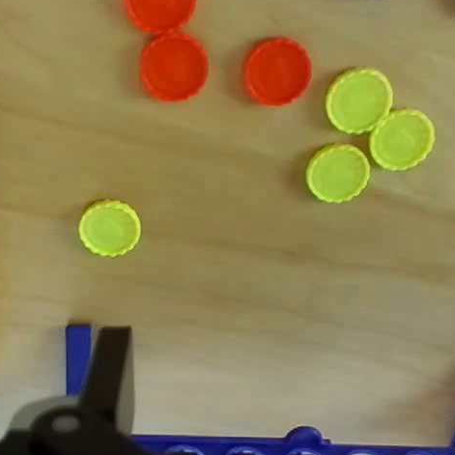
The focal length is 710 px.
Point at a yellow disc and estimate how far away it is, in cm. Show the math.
Pixel: (358, 93)
Opposite edges: (335, 125), (382, 73)
Size in pixels = √((382 - 335)² + (125 - 73)²) = 70 px
Real size ≈ 3.2 cm
Depth = focal length · real size / size in pixels = 710 · 3.2 / 70 = 32.5 cm
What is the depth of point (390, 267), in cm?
40.3
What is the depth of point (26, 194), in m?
0.37
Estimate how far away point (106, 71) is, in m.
0.33
